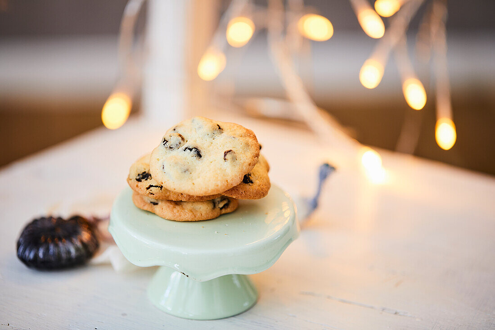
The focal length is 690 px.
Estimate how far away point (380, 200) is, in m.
0.682
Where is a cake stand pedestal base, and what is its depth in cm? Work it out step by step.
Location: (201, 295)
Opposite edges: (147, 291), (256, 299)
Span in the image = √((256 - 147)² + (299 - 291)²) = 109 px
True span ≈ 7.4 cm
Distance = focal length · true span / span in the image = 690 · 7.4 / 109 = 46.8 cm
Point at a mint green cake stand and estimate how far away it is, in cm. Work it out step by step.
Location: (204, 252)
Opposite edges: (128, 259), (295, 237)
Span in the image = √((295 - 128)² + (259 - 237)²) = 168 px
True span ≈ 10.8 cm
Distance = focal length · true span / span in the image = 690 · 10.8 / 168 = 44.4 cm
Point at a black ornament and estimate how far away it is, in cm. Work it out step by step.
Location: (57, 243)
Opposite edges: (17, 248), (97, 238)
Span in the image = √((97 - 17)² + (248 - 238)²) = 81 px
True span ≈ 5.9 cm
Distance = focal length · true span / span in the image = 690 · 5.9 / 81 = 50.3 cm
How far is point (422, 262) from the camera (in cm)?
55.8
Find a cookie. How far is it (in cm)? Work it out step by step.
Location: (204, 156)
Opposite edges: (149, 166), (258, 146)
Span in the image = √((258 - 149)² + (166 - 146)²) = 111 px
True span ≈ 7.0 cm
Distance = focal length · true span / span in the image = 690 · 7.0 / 111 = 43.5 cm
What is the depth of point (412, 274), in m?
0.538
